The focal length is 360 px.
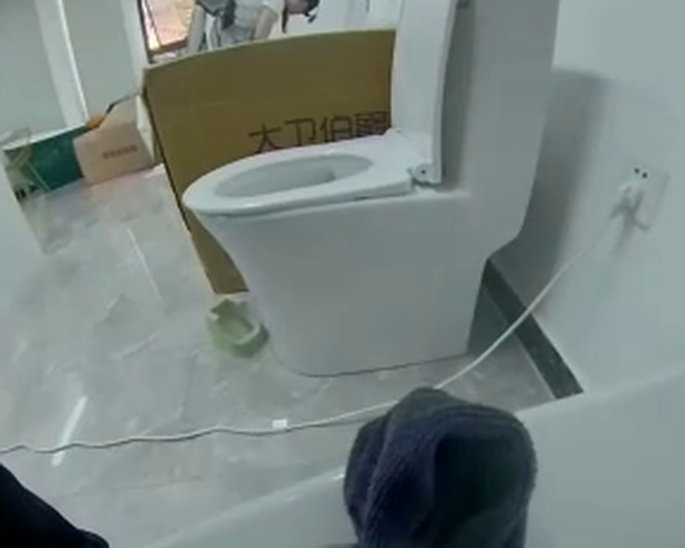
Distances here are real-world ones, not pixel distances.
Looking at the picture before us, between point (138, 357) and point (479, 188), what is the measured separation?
0.928 meters

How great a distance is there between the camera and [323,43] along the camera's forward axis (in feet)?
2.702

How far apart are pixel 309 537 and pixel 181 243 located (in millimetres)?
1586

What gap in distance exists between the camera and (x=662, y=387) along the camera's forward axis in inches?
4.38

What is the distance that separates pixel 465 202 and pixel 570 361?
1.222ft

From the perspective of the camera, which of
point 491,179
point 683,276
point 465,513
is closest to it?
point 465,513

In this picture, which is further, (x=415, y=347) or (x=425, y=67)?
(x=415, y=347)

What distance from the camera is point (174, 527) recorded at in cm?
51.2

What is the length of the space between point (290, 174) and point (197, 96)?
32.2cm

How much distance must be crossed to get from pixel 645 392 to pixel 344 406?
0.637 metres

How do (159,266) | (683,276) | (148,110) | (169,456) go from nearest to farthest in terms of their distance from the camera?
(683,276), (169,456), (148,110), (159,266)

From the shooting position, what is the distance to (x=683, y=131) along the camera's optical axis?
0.322 meters

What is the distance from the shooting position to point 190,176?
37.44 inches

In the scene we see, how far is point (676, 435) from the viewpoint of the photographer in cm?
9.3

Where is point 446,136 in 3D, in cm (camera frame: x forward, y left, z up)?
(51.3, -14.4, 20.6)

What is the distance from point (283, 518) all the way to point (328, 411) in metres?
0.605

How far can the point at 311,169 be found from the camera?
814 mm

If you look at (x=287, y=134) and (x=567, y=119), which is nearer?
(x=567, y=119)

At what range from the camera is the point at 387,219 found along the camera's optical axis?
56.6cm

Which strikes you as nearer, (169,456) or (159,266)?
(169,456)

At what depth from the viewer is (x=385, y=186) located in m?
0.548

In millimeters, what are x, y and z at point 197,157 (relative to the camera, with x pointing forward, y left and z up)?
(930, 369, 303)

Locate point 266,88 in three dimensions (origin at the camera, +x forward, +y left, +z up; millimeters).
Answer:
(866, 188, 445)
